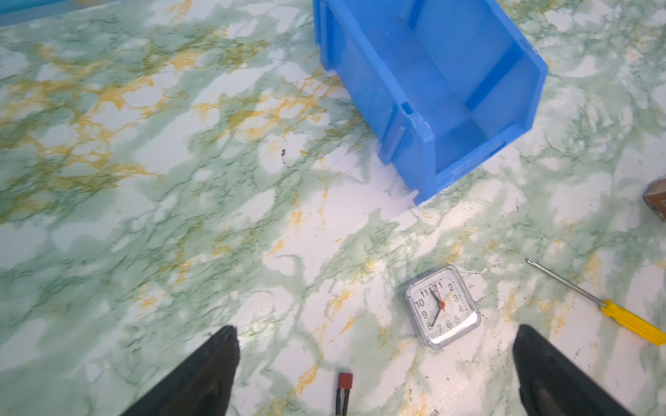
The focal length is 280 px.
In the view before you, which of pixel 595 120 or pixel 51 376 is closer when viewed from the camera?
pixel 51 376

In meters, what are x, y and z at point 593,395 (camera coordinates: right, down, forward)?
(0.059, 0.040, 0.060)

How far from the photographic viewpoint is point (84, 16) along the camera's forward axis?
352mm

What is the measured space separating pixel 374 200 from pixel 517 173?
7.48 inches

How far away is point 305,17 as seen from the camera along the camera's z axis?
366 mm

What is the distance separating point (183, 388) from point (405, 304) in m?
0.250

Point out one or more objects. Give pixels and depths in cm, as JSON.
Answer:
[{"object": "clock", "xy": [441, 306], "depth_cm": 27.4}]

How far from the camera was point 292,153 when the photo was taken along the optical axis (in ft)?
1.079

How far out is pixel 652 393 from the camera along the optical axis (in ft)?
0.934

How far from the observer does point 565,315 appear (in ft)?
0.979

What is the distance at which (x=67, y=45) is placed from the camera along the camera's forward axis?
0.343 m

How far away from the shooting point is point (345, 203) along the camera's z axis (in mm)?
320

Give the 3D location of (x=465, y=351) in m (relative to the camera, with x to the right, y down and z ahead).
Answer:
(0.139, 0.139, 0.291)

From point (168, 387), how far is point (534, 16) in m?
0.568

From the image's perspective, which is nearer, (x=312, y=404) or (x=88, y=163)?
(x=312, y=404)

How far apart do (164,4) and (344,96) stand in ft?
0.810

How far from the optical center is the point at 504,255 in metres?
0.310

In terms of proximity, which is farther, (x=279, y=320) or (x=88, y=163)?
(x=88, y=163)
